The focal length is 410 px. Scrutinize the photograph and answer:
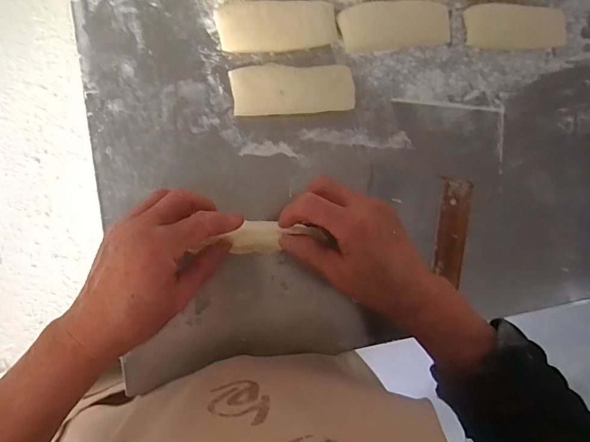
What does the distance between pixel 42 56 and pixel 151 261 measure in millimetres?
420

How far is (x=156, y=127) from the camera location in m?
0.402

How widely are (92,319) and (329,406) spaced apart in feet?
0.595

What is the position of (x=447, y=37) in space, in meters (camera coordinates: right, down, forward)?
(0.170, -0.205, 0.461)

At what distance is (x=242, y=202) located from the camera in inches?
16.44

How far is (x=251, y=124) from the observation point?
42.2cm

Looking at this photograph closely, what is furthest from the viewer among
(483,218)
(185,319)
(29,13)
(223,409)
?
(29,13)

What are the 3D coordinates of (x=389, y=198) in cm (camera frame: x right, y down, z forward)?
(9.9, -2.4, 43.6)

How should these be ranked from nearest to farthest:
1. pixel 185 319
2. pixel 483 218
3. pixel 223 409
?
1. pixel 223 409
2. pixel 185 319
3. pixel 483 218

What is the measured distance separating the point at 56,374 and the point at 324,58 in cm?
37.7

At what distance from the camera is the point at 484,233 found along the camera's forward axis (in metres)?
0.443

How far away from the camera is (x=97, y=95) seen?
15.45 inches

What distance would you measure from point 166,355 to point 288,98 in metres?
0.279

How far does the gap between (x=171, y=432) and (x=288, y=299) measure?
18.4 centimetres

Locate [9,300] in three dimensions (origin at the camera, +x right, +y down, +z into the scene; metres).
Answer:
(-0.358, 0.099, 0.508)

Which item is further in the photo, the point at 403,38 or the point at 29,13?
the point at 29,13

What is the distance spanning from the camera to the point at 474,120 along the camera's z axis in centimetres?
46.0

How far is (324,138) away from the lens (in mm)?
431

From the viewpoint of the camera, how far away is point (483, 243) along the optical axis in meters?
0.443

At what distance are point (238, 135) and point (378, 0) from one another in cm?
20.9

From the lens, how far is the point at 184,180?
0.403 m

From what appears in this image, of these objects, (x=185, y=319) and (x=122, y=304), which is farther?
(x=185, y=319)

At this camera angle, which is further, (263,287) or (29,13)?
(29,13)
